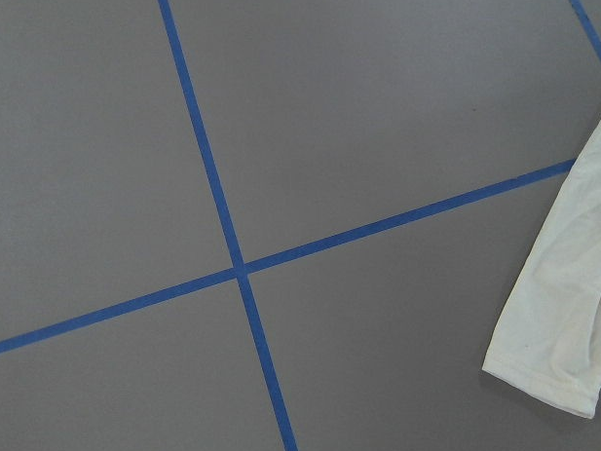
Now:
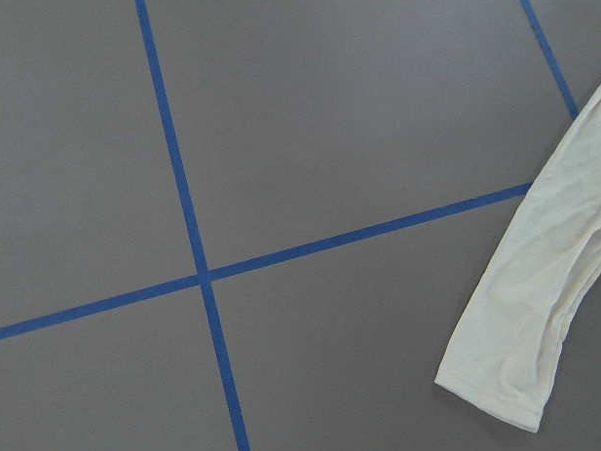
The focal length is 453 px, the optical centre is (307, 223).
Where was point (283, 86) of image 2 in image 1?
[311, 72]
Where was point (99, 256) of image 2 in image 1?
[135, 253]
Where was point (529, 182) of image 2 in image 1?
[573, 158]
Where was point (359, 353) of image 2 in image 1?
[402, 341]
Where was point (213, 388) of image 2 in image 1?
[255, 381]
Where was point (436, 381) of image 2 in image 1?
[484, 368]
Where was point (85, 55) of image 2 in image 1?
[110, 52]
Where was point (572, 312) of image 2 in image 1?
out of view
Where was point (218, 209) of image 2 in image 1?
[251, 201]
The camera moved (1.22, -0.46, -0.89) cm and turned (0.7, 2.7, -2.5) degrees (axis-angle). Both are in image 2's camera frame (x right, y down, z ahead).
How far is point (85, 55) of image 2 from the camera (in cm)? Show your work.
In image 1: (110, 52)
Lens distortion: small
Without the rotation = (110, 52) rotated by (-0.7, -2.7, 2.5) degrees = (93, 46)
Disparity in y = 46 - 55 = -9 px, too small to triangulate
Depth by eye ~ 45.5 cm
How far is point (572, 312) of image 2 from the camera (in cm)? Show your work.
In image 1: out of view, so can't triangulate
Depth by eye ~ 40.7 cm
